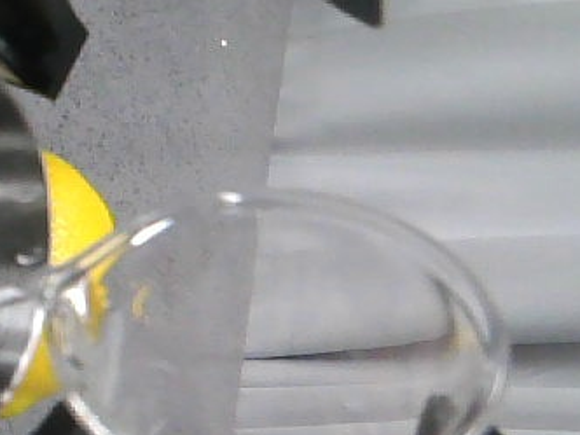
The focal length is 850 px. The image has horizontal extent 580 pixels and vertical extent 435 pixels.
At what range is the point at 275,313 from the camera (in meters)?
0.114

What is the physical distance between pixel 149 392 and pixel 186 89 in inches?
18.85

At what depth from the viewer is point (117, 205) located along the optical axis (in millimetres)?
473

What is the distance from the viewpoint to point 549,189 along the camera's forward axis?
2.322 ft

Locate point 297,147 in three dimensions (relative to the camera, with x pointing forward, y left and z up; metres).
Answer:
(0.769, -0.007, 0.063)

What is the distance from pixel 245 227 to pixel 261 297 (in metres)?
0.011

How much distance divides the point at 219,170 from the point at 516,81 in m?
0.272

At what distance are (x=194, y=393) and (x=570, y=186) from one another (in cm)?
63.9

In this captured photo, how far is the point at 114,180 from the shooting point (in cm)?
47.1

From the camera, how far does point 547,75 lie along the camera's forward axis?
71.8cm

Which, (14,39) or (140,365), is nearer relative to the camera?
(140,365)

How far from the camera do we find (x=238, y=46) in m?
0.681

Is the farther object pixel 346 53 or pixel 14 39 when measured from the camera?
pixel 346 53

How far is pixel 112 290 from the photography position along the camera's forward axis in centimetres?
10.0

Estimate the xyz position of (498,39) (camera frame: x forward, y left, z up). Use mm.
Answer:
(739, -178, 152)

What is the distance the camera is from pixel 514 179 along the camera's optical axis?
0.720 m

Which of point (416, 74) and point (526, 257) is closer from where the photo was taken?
point (526, 257)
